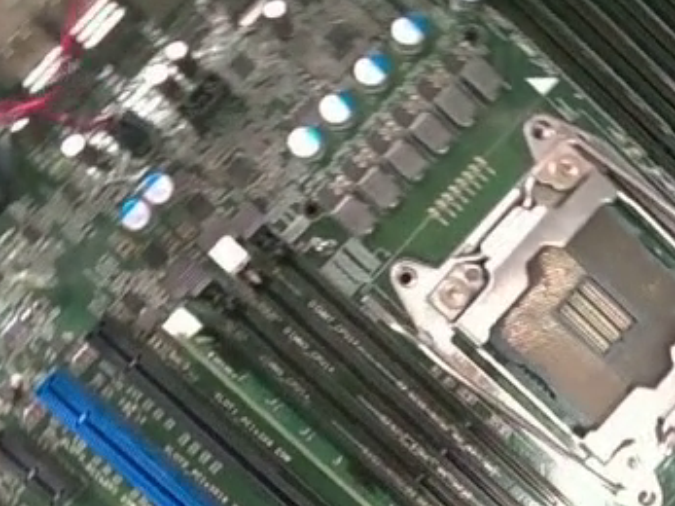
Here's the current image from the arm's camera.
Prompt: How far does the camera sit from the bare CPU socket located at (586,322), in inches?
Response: Close to 8.3 in.

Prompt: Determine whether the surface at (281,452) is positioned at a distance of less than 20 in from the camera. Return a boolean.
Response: true

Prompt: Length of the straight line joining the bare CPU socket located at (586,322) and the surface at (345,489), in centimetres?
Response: roughly 8.3 cm

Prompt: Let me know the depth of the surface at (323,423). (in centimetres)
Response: Close to 21.4 cm.

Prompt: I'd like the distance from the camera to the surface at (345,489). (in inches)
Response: Roughly 8.4 in from the viewpoint.

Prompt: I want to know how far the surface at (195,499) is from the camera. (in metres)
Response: The surface at (195,499) sits about 0.207 m away.

